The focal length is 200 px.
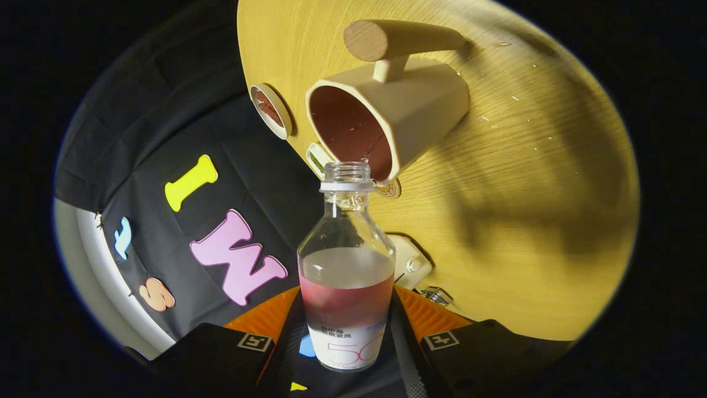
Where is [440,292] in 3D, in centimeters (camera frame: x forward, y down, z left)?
(43.9, 27.9, -22.8)

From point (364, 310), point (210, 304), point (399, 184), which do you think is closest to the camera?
point (364, 310)

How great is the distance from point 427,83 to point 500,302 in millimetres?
435

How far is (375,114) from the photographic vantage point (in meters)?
0.095

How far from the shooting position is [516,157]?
135 millimetres

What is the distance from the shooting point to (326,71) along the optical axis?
0.238 metres

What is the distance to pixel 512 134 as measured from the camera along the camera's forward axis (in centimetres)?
12.4

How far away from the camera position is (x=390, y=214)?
40.3 centimetres

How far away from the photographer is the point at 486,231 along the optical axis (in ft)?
0.721

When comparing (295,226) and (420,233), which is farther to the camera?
(295,226)

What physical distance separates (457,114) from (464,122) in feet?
0.105

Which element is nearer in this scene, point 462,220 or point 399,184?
point 462,220

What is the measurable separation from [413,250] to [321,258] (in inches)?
11.95

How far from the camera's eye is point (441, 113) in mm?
119

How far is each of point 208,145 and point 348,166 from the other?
905mm

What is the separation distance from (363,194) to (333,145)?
0.277 ft

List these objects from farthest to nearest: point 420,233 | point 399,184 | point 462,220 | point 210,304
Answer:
1. point 210,304
2. point 420,233
3. point 399,184
4. point 462,220

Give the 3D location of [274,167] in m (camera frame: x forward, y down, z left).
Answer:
(0.716, -0.137, 0.296)

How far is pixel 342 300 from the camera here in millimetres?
95

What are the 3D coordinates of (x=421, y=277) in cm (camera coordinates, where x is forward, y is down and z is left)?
(35.8, 17.8, -13.7)

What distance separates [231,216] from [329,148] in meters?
0.649

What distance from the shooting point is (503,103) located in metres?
0.112

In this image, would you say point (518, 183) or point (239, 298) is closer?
point (518, 183)
